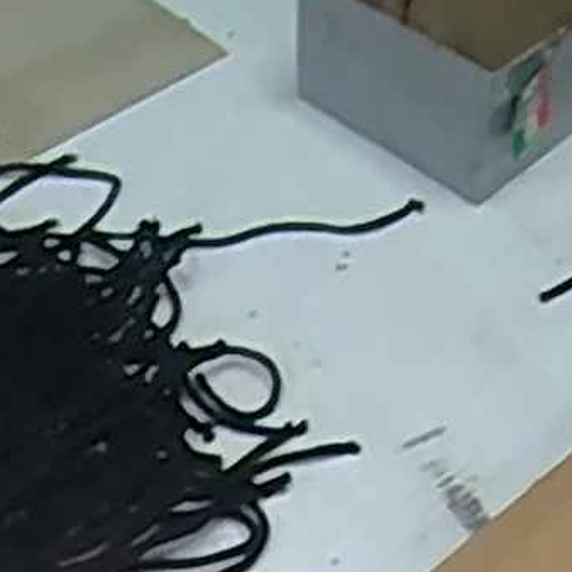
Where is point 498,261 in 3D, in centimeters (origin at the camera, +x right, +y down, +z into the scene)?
(11.0, -1.2, 66.4)

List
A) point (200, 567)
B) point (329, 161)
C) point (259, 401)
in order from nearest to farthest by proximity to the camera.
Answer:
point (200, 567) < point (259, 401) < point (329, 161)

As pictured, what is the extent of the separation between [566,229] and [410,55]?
0.124 m

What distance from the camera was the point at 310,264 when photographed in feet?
2.168

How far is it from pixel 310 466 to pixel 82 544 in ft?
0.354

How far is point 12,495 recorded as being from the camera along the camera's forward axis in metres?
0.531

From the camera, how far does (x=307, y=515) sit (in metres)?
0.544

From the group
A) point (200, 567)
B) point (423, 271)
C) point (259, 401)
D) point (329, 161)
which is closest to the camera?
point (200, 567)

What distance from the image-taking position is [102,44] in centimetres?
81.5

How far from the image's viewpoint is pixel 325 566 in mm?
529

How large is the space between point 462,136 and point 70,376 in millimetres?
247

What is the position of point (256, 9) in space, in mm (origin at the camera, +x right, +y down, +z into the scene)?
(-19, -172, 819)

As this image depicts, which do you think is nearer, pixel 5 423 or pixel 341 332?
pixel 5 423

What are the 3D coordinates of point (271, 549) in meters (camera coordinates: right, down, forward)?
(-0.006, 0.112, 0.533)

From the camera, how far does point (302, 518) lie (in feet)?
1.780

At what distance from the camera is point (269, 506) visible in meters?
0.547

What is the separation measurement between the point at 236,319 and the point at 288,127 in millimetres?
158

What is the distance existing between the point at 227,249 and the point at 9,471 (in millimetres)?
186

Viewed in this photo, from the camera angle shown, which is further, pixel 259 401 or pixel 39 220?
pixel 39 220

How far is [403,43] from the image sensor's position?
0.675 m

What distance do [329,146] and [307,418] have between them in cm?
20.2

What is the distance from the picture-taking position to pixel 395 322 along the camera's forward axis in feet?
2.084
